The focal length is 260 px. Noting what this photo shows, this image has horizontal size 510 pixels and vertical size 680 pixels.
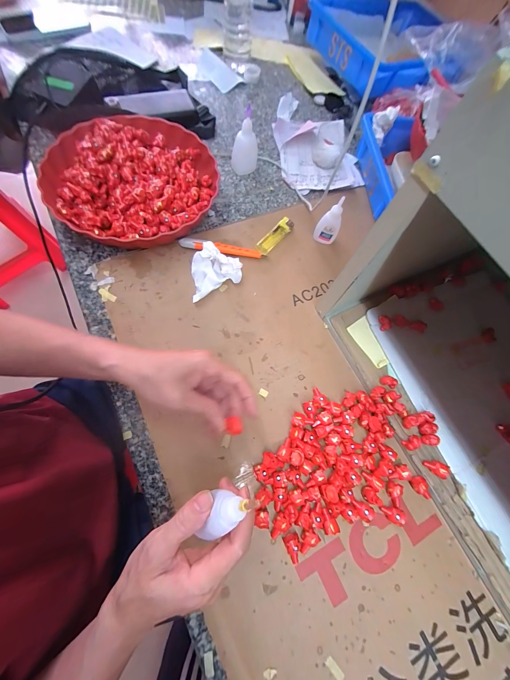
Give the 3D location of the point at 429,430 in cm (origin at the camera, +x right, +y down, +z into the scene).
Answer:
(21.2, 11.0, 31.7)

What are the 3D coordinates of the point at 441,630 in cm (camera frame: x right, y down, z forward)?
(19.4, 30.3, 27.2)

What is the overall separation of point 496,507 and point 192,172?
1.965 feet

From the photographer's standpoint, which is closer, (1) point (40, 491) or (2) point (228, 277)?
(1) point (40, 491)

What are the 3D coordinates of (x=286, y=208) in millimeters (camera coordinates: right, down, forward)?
(54, -226, 449)

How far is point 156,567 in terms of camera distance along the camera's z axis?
194 mm

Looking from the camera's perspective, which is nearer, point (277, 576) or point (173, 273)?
point (277, 576)

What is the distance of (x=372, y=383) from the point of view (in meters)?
0.339

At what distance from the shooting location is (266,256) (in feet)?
1.328

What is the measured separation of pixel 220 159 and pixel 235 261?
0.801 ft

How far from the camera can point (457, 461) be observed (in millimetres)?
314

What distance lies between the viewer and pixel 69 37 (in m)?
0.515

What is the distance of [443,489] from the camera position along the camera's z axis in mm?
307

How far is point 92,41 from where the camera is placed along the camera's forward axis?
52.3 centimetres

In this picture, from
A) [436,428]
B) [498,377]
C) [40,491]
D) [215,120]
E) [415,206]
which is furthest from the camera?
[215,120]

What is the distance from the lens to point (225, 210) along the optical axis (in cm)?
44.1

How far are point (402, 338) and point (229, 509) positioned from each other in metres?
0.306

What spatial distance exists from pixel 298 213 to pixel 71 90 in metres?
0.415

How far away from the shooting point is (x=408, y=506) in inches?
12.05

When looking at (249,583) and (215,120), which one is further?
(215,120)

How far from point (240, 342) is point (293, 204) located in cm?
28.1

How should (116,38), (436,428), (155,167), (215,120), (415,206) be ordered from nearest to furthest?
(415,206)
(436,428)
(155,167)
(215,120)
(116,38)

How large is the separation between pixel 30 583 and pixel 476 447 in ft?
1.615
